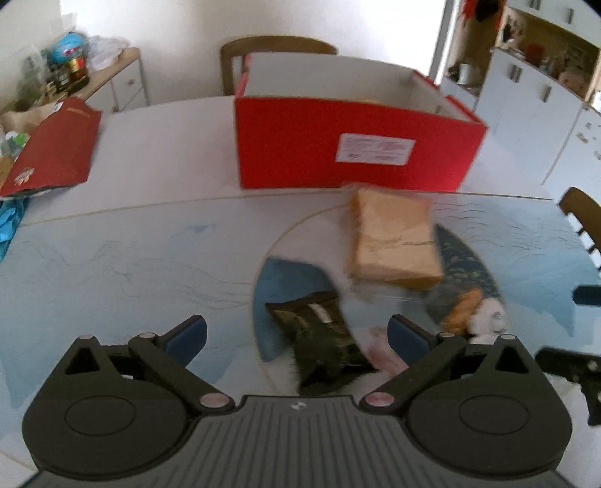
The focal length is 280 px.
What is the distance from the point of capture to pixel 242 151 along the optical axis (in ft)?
0.847

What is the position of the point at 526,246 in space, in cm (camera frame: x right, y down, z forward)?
(30.3, -0.6, 28.0)

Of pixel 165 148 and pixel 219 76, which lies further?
pixel 219 76

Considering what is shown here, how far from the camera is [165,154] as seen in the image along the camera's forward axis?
34.2cm

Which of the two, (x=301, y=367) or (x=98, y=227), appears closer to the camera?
(x=301, y=367)

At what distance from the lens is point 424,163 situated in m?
0.284

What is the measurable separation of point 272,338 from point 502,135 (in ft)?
8.291

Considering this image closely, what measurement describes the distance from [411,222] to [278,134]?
14.8cm

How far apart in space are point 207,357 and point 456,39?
127.73 inches

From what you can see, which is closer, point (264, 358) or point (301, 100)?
point (264, 358)

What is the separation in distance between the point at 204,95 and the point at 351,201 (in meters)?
1.043

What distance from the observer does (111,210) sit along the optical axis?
27.4 cm

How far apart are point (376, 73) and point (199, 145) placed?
0.299 m

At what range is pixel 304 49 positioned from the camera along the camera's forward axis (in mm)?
885

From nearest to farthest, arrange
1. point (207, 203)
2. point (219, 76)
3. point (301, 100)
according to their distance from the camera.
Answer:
point (301, 100) → point (207, 203) → point (219, 76)

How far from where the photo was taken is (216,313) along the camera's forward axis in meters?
0.209

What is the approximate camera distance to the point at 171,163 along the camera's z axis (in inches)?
12.97

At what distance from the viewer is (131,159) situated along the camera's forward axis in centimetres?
33.5

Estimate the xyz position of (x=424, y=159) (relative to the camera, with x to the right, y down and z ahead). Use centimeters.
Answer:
(14.3, -10.1, 27.9)

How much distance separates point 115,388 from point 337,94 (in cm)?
46.5

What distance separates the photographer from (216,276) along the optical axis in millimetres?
230

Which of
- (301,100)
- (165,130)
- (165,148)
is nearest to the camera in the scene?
(301,100)

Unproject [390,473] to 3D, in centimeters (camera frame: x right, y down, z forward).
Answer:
(1.7, 4.0, 3.7)
